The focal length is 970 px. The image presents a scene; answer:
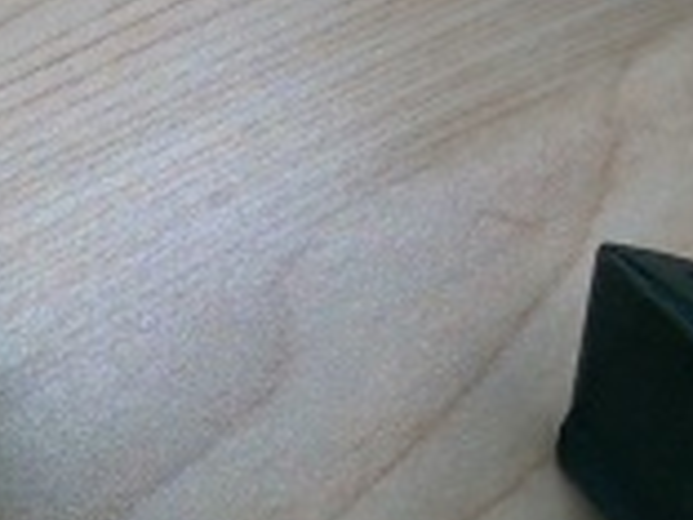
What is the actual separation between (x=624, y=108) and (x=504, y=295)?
0.115 ft

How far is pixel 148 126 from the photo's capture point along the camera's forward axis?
127 millimetres

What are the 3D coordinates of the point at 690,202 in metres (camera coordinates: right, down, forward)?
(0.044, -0.007, 0.134)

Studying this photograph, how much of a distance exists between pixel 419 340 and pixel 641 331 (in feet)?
0.113

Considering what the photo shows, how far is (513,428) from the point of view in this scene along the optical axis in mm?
114

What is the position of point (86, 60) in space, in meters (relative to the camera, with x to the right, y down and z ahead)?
(-0.036, -0.027, 0.131)

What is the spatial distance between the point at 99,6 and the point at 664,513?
0.322 feet

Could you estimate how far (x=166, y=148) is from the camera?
12.6 centimetres

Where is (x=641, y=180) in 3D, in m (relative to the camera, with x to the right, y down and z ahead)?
(0.038, -0.010, 0.134)

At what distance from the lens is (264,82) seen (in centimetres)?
13.3

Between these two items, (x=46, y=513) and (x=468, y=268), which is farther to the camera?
(x=468, y=268)

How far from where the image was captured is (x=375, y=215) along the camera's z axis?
0.411 feet

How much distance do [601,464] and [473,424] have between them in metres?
0.021

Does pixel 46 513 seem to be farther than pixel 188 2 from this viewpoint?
No

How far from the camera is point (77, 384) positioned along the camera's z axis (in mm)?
107

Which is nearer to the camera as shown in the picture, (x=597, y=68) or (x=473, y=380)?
(x=473, y=380)

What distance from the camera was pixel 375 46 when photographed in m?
0.139

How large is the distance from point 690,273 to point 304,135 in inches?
2.20

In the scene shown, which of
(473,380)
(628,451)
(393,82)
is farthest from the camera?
(393,82)

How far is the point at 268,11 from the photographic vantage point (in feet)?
0.458

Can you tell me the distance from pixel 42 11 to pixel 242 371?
61mm

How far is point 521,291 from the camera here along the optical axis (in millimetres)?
123

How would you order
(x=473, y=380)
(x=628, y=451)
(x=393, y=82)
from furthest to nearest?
(x=393, y=82)
(x=473, y=380)
(x=628, y=451)
